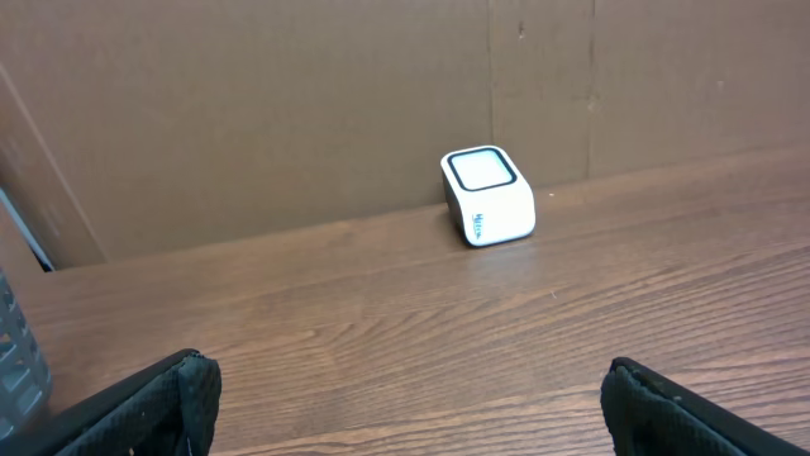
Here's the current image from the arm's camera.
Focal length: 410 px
Going 7.4 cm along the direction the fingers point: short of the grey plastic basket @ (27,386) still? Answer: yes
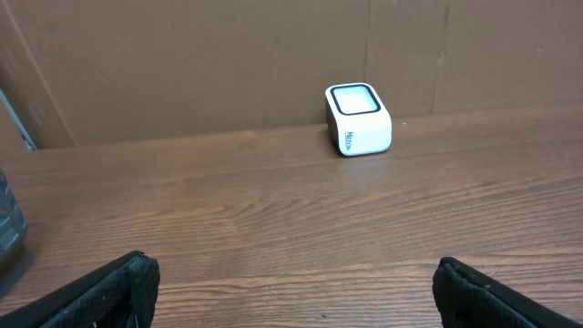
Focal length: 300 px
Going 10 cm along the direction the fingers point: short of the grey basket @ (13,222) still? Answer: yes
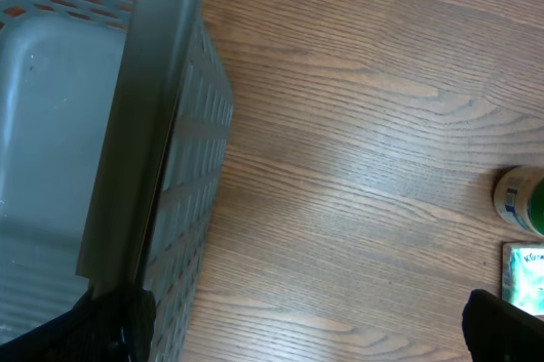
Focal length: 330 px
Going 10 cm along the direction the fingers point: short of the grey plastic basket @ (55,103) still? Answer: yes
